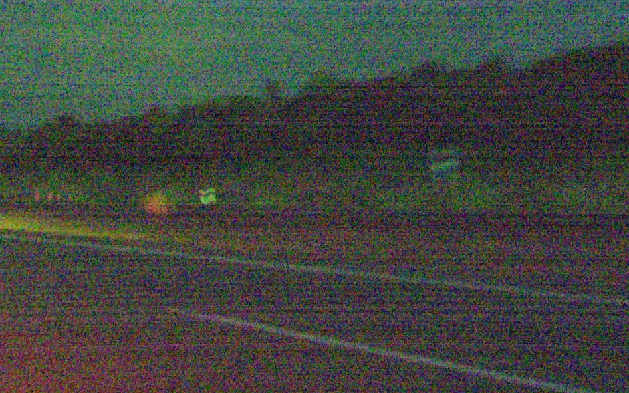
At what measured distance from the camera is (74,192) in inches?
2654

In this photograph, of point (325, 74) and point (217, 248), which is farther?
point (325, 74)

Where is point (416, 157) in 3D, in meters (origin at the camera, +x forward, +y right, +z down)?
(41.24, 6.38, -2.39)

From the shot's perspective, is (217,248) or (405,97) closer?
(217,248)

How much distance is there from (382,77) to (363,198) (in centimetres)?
2296

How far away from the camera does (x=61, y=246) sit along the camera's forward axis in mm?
17297

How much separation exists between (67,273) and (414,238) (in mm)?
6095

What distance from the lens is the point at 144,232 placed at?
1841cm

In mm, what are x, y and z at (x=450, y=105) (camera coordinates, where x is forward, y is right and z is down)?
(40034, 8324, -5350)

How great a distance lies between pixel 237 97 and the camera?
205 feet

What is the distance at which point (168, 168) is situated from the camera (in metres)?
62.1

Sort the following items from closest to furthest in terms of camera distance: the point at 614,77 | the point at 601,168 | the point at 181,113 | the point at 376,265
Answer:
the point at 376,265
the point at 601,168
the point at 614,77
the point at 181,113

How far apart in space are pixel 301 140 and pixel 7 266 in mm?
37552

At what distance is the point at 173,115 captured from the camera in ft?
213

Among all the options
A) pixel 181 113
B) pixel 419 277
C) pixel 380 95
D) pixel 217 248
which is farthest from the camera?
pixel 181 113

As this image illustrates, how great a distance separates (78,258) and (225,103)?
48.8m

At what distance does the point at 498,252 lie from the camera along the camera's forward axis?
10.8 m

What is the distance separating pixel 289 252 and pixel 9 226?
14.9 m

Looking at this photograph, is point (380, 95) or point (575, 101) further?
point (380, 95)

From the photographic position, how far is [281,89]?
72.8 metres

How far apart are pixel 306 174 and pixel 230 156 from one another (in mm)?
12212

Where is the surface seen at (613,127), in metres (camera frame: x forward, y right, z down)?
(31.84, 14.73, -3.30)

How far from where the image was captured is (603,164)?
31452 millimetres
